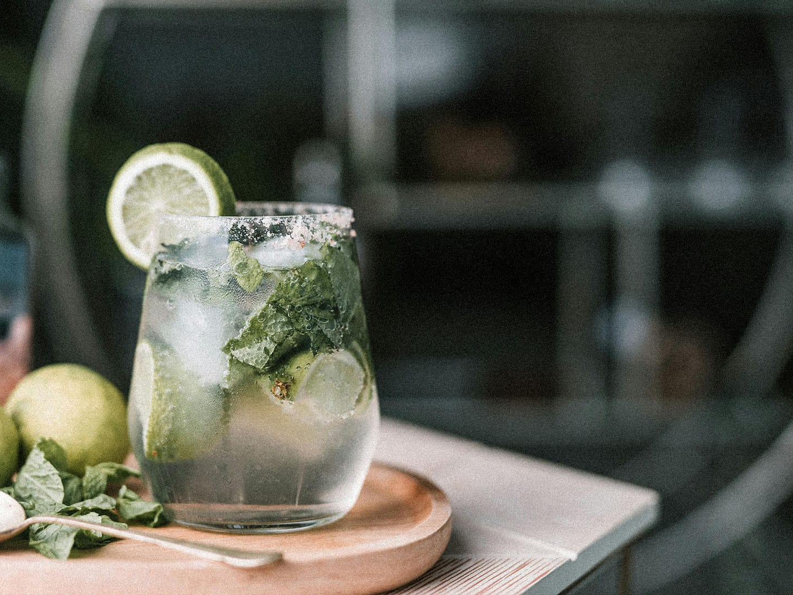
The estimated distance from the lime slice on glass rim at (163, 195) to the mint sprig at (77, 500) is 11.4 cm.
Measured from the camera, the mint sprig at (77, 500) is 47.5 cm away.
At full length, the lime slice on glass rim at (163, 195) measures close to 4.5 cm.
